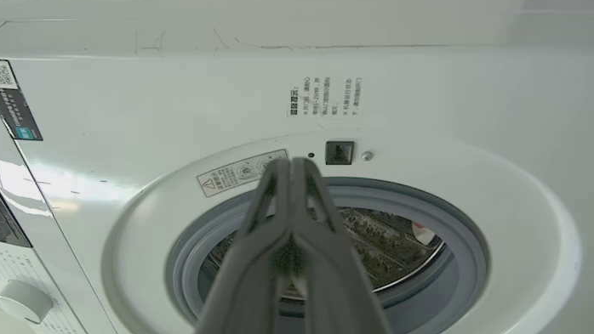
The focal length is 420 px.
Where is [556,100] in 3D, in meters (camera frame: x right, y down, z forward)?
(0.172, -0.045, 0.279)

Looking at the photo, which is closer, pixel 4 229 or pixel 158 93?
pixel 158 93

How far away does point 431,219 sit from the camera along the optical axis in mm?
381

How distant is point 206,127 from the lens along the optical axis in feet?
0.95

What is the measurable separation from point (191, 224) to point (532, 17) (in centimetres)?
31.8

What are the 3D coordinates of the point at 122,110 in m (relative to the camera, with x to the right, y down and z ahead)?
(-0.118, -0.038, 0.278)

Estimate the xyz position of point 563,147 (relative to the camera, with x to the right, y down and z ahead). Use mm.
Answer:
(193, -15, 306)

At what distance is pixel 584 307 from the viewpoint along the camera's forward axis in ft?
1.50

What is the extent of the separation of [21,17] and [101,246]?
0.20m

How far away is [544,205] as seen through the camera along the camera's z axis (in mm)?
374

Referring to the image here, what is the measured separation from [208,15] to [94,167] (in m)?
0.14

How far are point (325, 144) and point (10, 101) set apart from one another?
0.730 ft

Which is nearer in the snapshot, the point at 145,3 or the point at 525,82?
the point at 525,82

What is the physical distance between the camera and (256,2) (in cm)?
31.1

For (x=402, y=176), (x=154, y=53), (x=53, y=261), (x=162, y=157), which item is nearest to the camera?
(x=154, y=53)

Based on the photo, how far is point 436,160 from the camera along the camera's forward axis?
337 mm

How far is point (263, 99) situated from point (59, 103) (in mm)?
137

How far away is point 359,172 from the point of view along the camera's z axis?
0.35 meters

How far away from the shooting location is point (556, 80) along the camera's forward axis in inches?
10.60

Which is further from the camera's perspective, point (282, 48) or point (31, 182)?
point (31, 182)

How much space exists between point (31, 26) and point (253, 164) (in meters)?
0.19

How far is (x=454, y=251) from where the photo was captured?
1.352 ft

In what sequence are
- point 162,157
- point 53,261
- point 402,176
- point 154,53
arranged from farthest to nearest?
point 53,261, point 402,176, point 162,157, point 154,53
